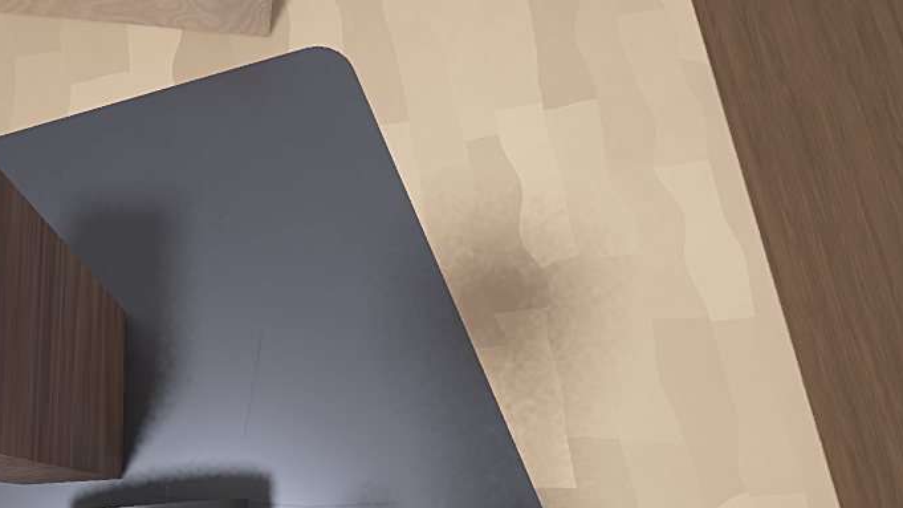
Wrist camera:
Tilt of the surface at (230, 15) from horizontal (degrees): 90
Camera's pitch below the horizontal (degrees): 68
